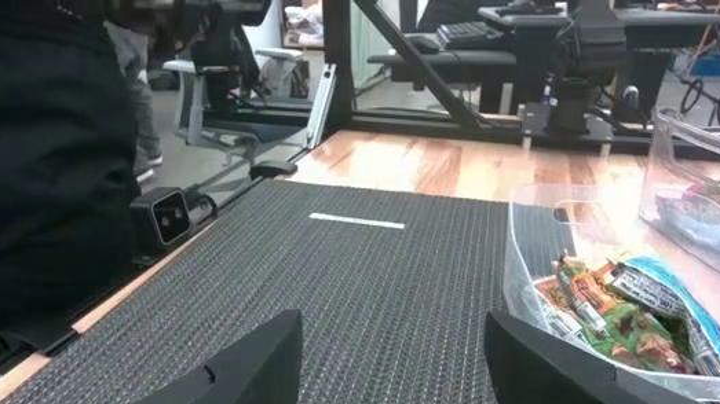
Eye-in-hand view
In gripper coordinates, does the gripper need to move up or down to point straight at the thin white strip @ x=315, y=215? down
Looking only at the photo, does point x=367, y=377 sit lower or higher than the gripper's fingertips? lower
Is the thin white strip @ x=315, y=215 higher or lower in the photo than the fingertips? higher
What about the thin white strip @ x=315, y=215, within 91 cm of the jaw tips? yes
